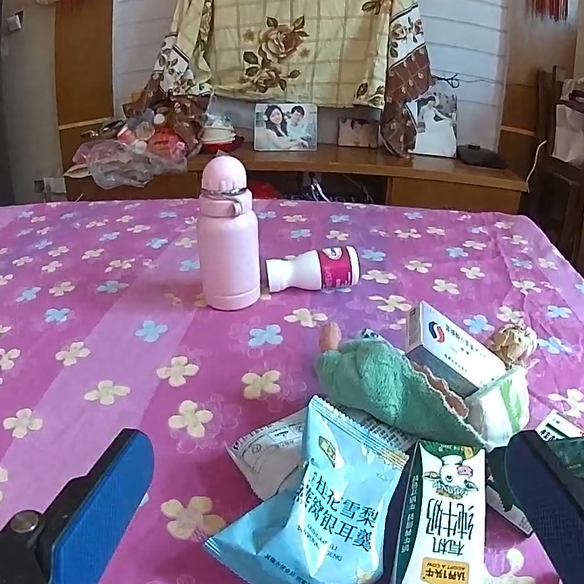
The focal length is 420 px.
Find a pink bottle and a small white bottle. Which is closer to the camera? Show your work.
Pink bottle: pixel (227, 235), depth ≈ 42.0 cm
Small white bottle: pixel (315, 272), depth ≈ 49.0 cm
Comparison: 42.0 < 49.0
Answer: pink bottle
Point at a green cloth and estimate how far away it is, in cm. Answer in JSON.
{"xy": [387, 392], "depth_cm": 27.8}
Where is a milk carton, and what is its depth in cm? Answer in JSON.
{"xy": [438, 534], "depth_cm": 20.4}
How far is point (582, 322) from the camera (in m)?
0.48
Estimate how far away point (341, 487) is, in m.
0.23
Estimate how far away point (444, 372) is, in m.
0.30
